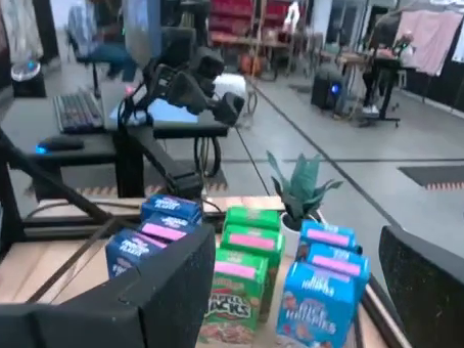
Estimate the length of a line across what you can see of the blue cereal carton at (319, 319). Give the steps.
Real size ≈ 7.7 cm
Edges: (280, 311), (349, 325)
Size in the image = sqrt((349 - 280)^2 + (325 - 311)^2) = 70 px
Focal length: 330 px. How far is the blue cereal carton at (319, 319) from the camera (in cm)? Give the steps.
Depth = focal length * real size / size in the image = 330 * 7.7 / 70 = 36.3 cm
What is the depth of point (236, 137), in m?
4.194
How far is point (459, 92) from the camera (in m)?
6.199
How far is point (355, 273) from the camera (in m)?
0.382
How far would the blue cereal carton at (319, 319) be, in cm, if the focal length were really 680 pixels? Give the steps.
Depth = focal length * real size / size in the image = 680 * 7.7 / 70 = 74.8 cm
